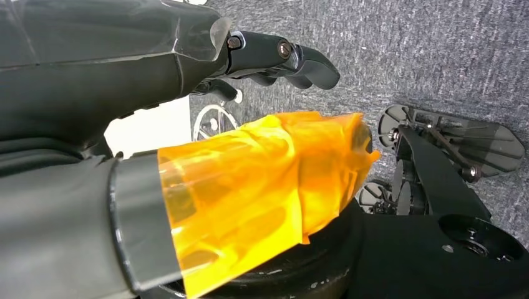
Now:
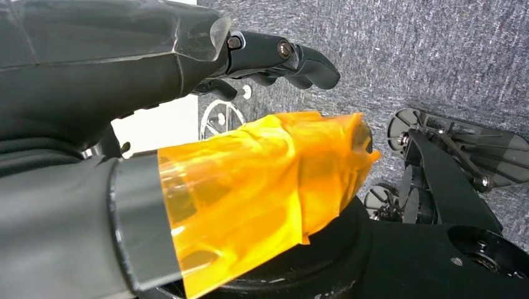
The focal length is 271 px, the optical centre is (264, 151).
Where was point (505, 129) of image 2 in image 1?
[490, 120]
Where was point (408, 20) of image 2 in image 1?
[392, 19]
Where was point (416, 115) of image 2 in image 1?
[405, 111]
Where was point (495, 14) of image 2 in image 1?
[474, 10]
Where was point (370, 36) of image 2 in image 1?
[357, 36]
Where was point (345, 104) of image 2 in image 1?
[335, 104]
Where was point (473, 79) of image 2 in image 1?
[457, 73]
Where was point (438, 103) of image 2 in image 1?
[426, 98]
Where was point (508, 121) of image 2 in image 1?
[492, 112]
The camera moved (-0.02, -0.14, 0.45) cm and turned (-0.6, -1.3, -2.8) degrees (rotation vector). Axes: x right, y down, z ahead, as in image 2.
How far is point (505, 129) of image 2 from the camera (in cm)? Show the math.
In image 1: (490, 120)
Lens distortion: small
Without the rotation = (490, 120) rotated by (0.6, 1.3, 2.8) degrees = (502, 128)
Parallax in x = 502 - 505 = -3 px, too small to triangulate
Depth by eye ~ 45.1 cm
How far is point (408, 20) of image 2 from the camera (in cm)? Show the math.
In image 1: (392, 19)
Lens distortion: small
Without the rotation = (392, 19) rotated by (0.6, 1.3, 2.8) degrees = (407, 21)
Parallax in x = 407 - 408 = -1 px, too small to triangulate
Depth by eye ~ 52.9 cm
